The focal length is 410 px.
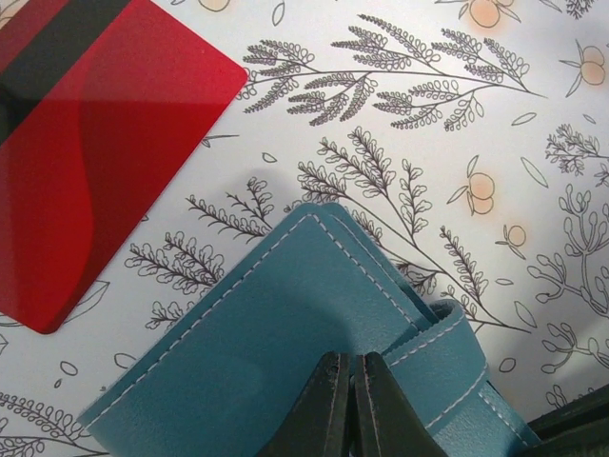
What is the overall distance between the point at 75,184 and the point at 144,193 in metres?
0.016

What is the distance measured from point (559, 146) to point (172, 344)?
137 millimetres

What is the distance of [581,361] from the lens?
130mm

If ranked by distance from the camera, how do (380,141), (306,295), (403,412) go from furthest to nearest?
(380,141) → (306,295) → (403,412)

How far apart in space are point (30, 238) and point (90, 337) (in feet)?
0.093

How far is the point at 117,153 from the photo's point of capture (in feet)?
0.366

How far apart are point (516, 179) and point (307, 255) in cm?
7.8

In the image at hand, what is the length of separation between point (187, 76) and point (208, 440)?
0.094 metres

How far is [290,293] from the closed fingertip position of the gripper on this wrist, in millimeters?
25

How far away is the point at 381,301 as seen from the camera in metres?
0.106

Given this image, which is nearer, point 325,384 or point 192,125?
point 325,384

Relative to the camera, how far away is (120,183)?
0.365 ft

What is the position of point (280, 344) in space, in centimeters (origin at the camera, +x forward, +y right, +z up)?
(10.1, -0.6, -2.8)

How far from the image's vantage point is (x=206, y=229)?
11.4 centimetres

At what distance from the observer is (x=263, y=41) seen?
121mm

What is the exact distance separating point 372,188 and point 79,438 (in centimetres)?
10.0

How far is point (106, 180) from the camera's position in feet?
0.363

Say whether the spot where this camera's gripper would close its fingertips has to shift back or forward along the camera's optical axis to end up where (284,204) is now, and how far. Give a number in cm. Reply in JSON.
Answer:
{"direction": "forward", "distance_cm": 2.3}

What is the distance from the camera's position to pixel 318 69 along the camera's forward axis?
12.3 centimetres

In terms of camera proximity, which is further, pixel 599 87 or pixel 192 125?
pixel 599 87

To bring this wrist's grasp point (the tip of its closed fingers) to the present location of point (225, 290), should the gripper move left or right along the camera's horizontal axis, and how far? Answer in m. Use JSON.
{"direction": "left", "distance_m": 0.030}

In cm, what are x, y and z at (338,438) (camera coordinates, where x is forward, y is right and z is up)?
(6.1, 0.5, -3.1)

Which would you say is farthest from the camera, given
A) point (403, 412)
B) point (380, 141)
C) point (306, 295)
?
point (380, 141)

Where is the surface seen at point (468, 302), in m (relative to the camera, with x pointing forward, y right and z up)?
(0.125, 0.052, -0.023)

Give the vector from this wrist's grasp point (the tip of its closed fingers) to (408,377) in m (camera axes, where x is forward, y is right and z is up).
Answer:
(0.008, 0.015, -0.004)

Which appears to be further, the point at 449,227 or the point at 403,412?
the point at 449,227

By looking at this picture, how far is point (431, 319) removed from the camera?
0.366ft
